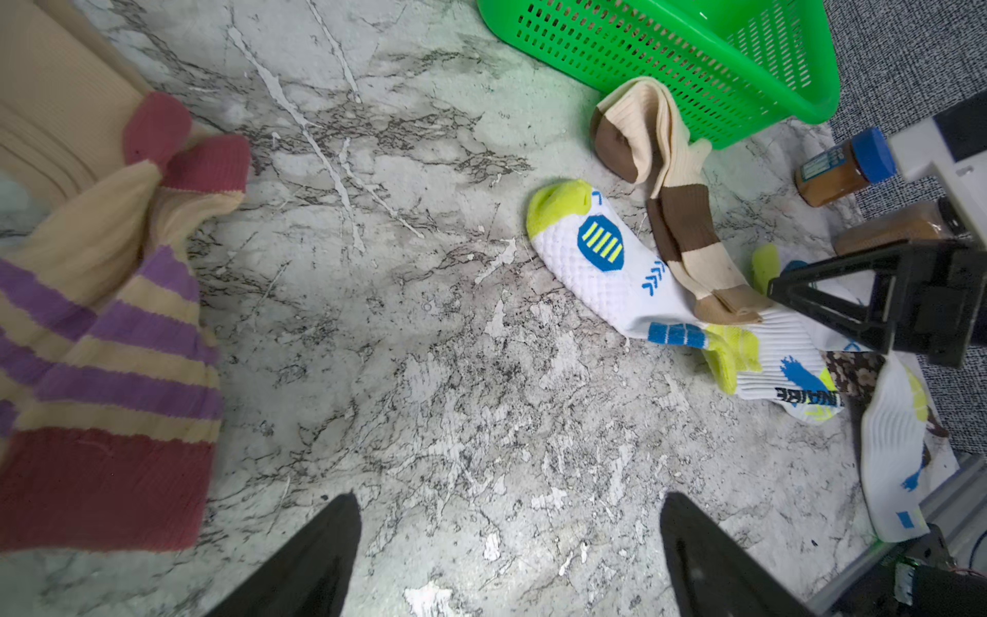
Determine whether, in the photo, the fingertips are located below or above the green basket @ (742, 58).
Below
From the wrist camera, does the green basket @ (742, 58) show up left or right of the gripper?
Right
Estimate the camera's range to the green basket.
26.1 centimetres
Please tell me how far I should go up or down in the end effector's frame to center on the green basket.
13.2 centimetres up
